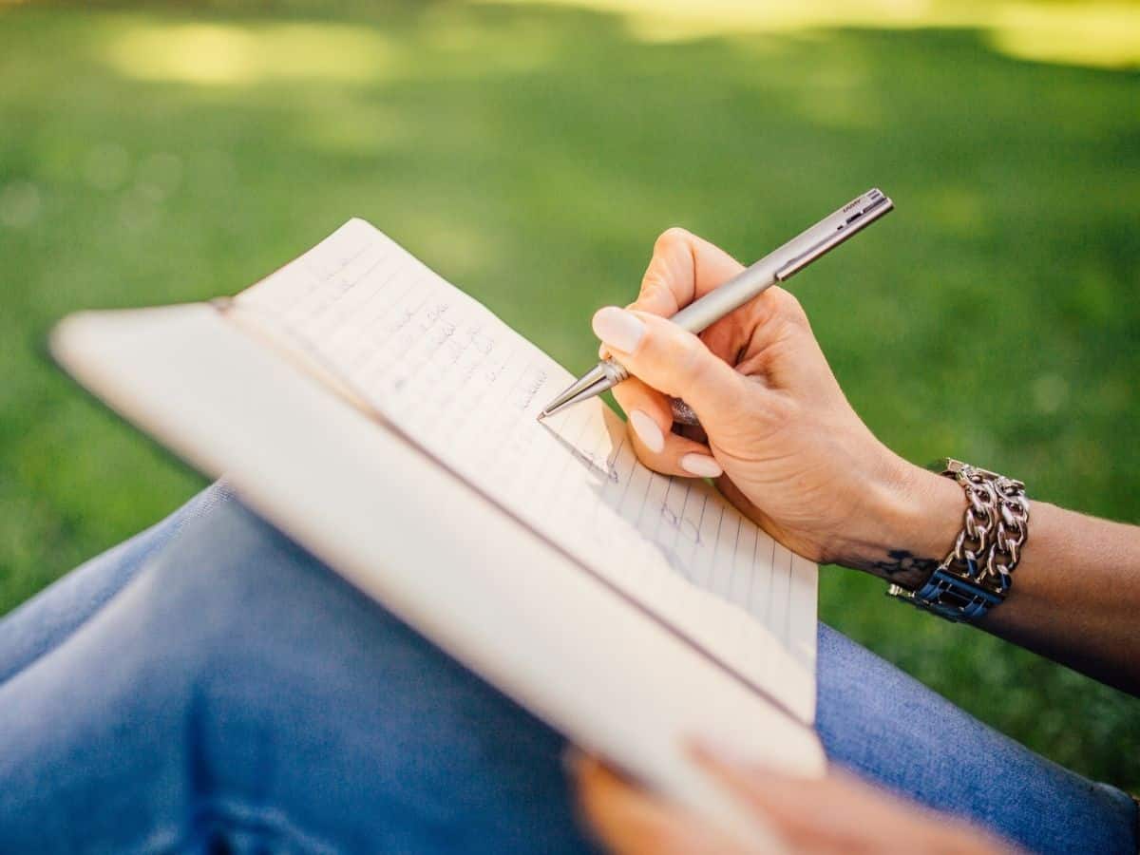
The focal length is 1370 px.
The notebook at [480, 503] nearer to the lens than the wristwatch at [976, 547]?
yes
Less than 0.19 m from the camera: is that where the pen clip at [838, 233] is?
no
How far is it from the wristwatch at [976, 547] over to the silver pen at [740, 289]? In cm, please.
10.8 cm
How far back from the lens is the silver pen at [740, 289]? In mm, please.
437 mm
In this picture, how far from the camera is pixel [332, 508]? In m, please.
0.301 m
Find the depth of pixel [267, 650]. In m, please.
0.345 m
